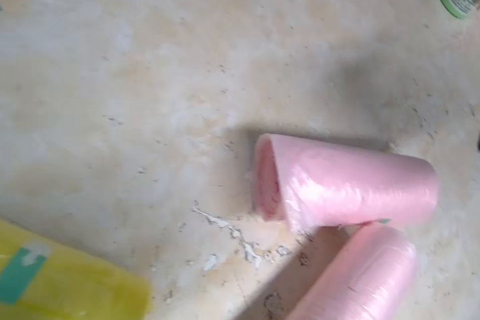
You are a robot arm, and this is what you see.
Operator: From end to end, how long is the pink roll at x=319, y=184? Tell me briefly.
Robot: around 13.5 centimetres
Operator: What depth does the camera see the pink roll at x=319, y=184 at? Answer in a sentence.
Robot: It's roughly 20.4 centimetres from the lens.
